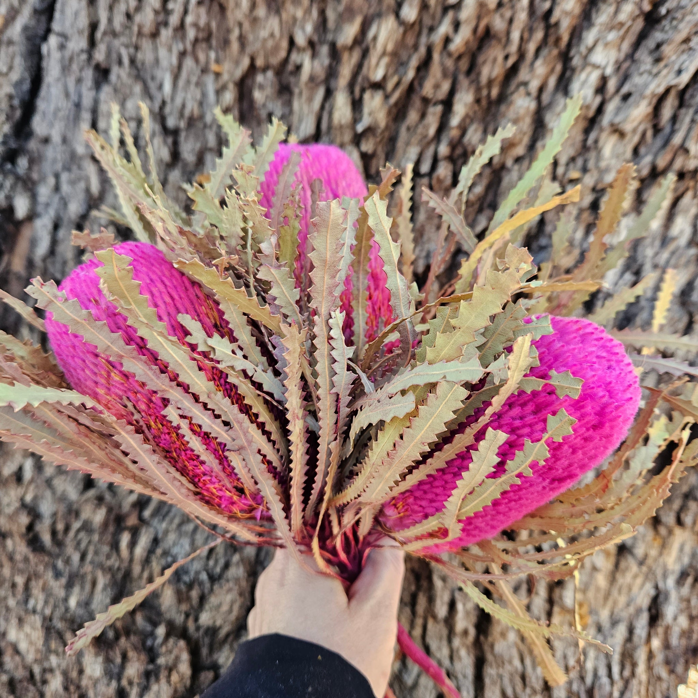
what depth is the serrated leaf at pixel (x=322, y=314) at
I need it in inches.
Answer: 11.9
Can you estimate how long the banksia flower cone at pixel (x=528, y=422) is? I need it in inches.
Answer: 5.2
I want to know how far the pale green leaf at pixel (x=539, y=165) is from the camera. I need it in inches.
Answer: 15.4
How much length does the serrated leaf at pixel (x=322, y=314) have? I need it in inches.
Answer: 5.4
